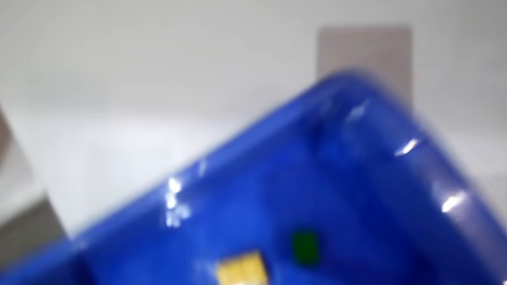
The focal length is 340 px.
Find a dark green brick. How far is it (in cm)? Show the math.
Position in the image: (304, 246)
Edge pixels: (305, 230), (305, 265)
Span in pixels = 265 − 230 = 35 px
Physical span ≈ 1.8 cm
Depth = focal length × physical span / span in pixels = 340 × 1.8 / 35 = 17.5 cm
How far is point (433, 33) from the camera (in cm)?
18.0
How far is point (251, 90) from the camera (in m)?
0.197
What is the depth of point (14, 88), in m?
0.228
